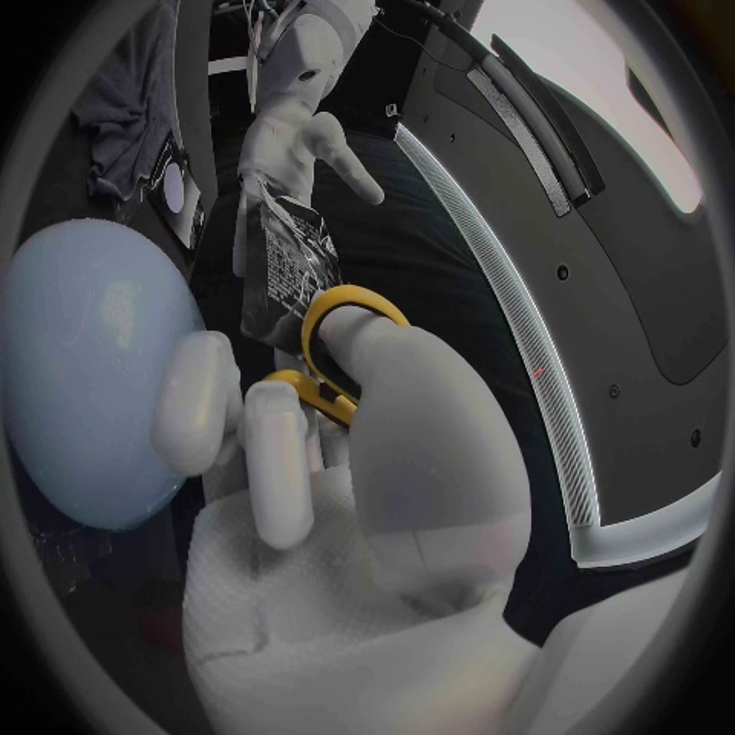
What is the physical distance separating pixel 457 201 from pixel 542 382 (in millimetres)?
1359

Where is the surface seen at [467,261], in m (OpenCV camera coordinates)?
(0.811, -0.645, 1.385)

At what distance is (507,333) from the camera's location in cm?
123.0

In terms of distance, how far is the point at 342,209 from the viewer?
1.092m

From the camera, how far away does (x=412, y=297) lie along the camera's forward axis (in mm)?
1014

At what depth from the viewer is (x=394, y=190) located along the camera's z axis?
1.419 m

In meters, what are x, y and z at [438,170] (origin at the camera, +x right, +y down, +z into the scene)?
(0.741, -1.508, 1.572)

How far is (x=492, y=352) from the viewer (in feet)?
3.606

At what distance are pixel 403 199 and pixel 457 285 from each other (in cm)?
71.5

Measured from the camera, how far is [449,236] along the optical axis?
142.6 cm

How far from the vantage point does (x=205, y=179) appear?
37.2cm

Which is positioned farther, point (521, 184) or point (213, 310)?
point (521, 184)

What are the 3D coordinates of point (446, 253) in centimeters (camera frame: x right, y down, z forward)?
(59.6, -63.7, 130.6)

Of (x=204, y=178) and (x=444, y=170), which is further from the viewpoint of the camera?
(x=444, y=170)

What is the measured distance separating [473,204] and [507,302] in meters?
0.702

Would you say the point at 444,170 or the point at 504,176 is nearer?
the point at 504,176

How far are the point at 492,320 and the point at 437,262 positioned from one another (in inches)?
19.22

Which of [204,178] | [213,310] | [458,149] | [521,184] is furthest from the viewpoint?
[458,149]

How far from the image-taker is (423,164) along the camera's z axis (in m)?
1.720

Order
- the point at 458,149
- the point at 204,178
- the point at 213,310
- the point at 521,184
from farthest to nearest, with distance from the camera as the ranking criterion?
the point at 458,149, the point at 521,184, the point at 213,310, the point at 204,178

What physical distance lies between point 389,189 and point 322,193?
62.0 cm

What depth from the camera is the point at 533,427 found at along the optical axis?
994 mm

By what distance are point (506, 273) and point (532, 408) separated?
774 mm
